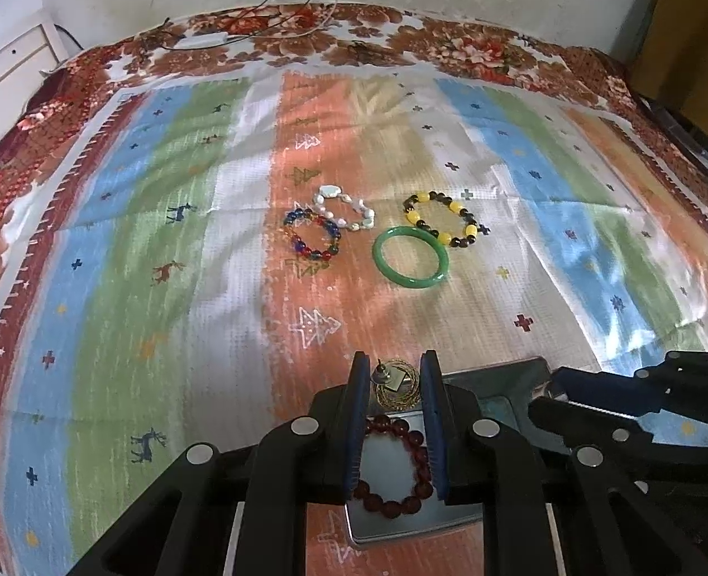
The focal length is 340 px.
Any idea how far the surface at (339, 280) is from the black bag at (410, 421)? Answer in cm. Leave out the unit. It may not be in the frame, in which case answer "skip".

skip

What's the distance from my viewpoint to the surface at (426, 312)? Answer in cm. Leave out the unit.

29.2

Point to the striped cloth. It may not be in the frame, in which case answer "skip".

(165, 247)

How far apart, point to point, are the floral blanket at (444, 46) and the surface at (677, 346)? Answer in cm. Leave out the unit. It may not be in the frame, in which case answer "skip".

86.3

